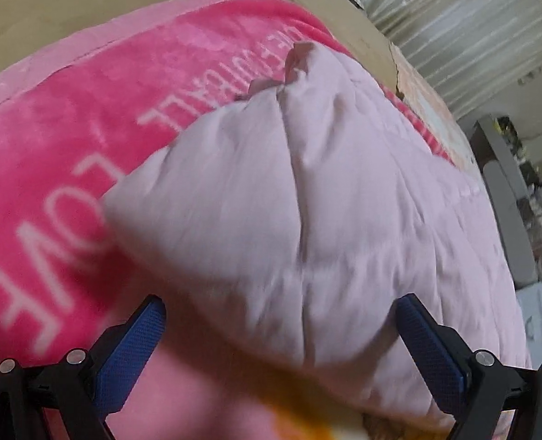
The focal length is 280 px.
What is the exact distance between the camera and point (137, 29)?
224 millimetres

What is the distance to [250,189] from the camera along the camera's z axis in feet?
0.285

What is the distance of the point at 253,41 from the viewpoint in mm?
322

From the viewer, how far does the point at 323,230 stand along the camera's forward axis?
92mm

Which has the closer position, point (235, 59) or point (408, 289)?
point (408, 289)

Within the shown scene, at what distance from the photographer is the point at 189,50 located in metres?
0.251

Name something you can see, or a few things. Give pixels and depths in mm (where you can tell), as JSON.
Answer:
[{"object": "tan bedsheet", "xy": [4, 16]}, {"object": "bright pink blanket", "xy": [50, 167], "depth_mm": 129}, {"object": "grey shelf", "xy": [505, 204], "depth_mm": 1517}, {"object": "pale pink quilted jacket", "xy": [303, 213], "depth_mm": 91}]

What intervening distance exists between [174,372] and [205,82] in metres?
0.240

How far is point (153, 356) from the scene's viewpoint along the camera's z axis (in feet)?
0.409

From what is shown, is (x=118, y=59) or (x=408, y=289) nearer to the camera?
(x=408, y=289)

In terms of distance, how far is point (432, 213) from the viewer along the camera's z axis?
0.123 meters

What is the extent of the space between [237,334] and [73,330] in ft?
0.280

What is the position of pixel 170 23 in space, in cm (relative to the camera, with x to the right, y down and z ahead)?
(-11.7, -22.6, 25.4)

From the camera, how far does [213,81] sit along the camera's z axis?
0.821ft

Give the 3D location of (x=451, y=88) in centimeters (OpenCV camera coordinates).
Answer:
(170.2, -125.2, 207.6)

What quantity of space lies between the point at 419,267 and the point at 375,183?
41mm

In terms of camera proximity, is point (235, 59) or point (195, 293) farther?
point (235, 59)
